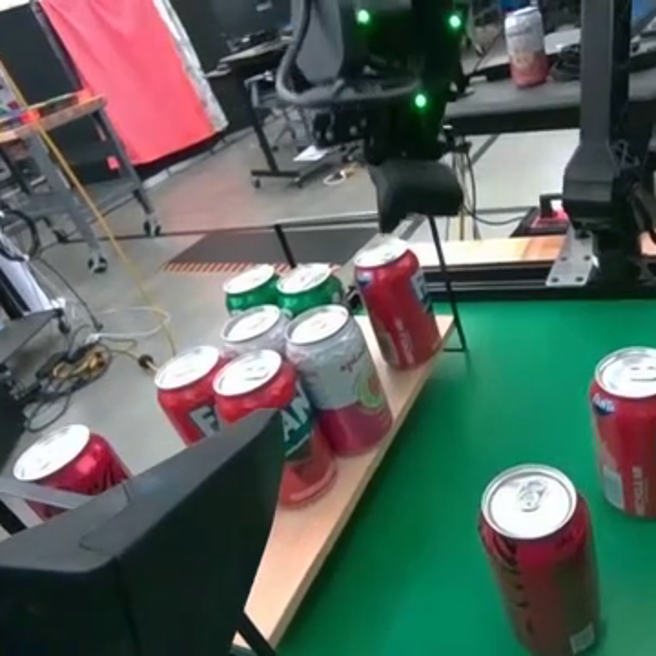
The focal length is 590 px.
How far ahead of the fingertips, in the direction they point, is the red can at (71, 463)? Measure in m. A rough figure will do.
Roughly 0.26 m.
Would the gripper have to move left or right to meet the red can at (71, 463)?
Left, no doubt.
